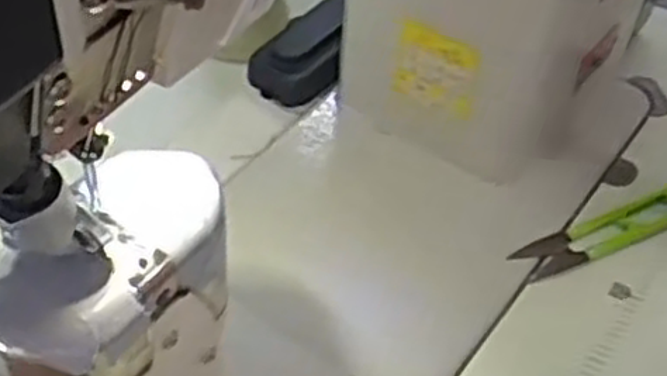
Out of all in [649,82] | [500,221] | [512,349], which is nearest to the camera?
[512,349]

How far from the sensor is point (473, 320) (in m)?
0.528

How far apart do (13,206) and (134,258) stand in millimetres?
54

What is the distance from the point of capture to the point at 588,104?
607mm

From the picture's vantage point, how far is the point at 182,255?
1.085 ft

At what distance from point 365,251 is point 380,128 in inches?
3.44

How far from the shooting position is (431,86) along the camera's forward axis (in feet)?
1.837

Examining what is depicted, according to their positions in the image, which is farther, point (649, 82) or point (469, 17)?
point (649, 82)

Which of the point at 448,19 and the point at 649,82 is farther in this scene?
the point at 649,82

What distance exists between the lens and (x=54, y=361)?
0.304m

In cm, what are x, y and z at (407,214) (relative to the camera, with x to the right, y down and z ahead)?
(4.3, 1.6, 57.1)

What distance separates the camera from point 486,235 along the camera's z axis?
0.561 meters

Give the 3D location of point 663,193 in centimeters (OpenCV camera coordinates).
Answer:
(19.4, 0.3, 57.5)

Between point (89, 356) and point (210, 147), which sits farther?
point (210, 147)

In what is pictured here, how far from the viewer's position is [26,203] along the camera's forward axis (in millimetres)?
278

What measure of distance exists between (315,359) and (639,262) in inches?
7.58

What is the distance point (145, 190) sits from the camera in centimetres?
33.9

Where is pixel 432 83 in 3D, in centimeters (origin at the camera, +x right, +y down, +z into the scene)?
(5.7, -6.0, 55.9)

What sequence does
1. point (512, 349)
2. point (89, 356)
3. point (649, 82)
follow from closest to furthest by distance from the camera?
point (89, 356) → point (512, 349) → point (649, 82)

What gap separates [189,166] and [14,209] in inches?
3.35

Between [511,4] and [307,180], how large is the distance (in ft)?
0.516

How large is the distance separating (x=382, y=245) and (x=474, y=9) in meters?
0.144

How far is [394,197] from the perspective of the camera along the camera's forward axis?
57.9 cm
